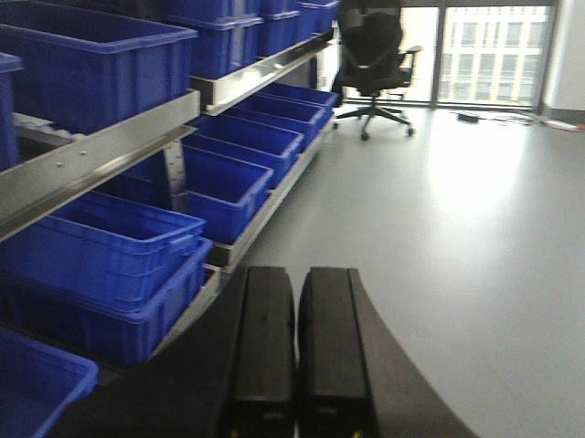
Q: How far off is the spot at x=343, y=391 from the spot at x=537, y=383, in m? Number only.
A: 1.6
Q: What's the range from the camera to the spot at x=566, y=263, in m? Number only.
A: 1.9
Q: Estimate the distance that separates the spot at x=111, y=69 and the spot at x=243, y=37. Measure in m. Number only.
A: 0.7
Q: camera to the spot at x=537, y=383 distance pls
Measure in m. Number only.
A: 1.3
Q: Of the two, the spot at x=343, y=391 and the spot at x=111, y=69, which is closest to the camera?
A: spot at x=343, y=391
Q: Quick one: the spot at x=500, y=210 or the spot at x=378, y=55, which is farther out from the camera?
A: spot at x=378, y=55
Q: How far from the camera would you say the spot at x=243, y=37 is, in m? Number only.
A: 1.5
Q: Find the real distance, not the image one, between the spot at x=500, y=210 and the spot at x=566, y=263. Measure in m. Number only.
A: 0.5
